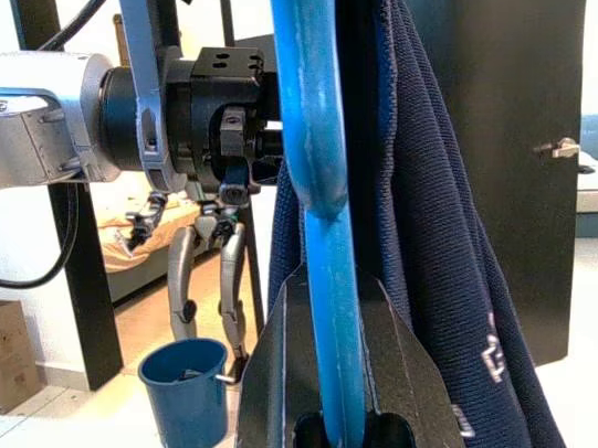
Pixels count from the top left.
How far back from the lens is the garment near x=436, y=231 (inches)?
4.7 inches.
How far back from the lens is the spot at pixel x=457, y=223 (inches)?
4.7 inches.
How far back from the lens is the spot at pixel x=318, y=252 (inches)?
2.5 inches.
How far back from the lens is the spot at pixel x=322, y=298 (inches)?
2.5 inches.
How far back from the lens is the spot at pixel x=315, y=205 (inches)?
2.4 inches.
